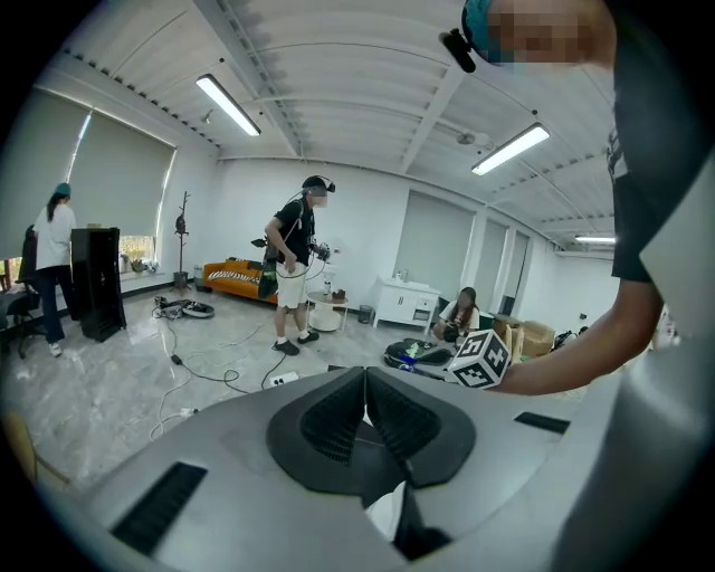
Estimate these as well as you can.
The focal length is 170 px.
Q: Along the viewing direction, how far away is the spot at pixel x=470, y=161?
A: 1.98 m
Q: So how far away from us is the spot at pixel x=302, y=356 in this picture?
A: 1.62 m
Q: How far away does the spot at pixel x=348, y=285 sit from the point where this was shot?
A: 3.12 m
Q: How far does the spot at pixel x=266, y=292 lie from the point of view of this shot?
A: 1.52 m
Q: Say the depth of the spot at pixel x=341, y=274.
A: 3.09 m
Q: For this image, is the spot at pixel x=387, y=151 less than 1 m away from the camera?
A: No
